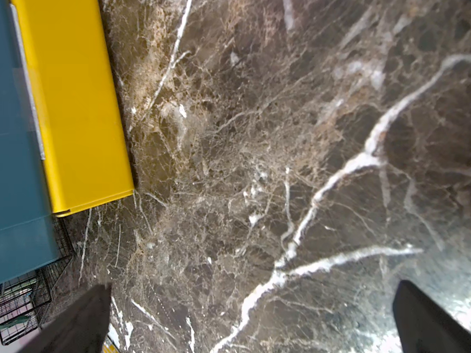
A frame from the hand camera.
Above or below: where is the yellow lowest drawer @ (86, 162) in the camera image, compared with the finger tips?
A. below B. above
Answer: B.
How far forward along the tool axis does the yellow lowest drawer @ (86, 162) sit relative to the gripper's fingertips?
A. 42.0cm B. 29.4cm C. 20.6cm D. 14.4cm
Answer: D.
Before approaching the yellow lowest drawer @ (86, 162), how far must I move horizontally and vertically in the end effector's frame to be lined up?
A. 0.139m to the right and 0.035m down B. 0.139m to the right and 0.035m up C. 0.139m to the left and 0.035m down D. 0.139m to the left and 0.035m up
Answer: C.
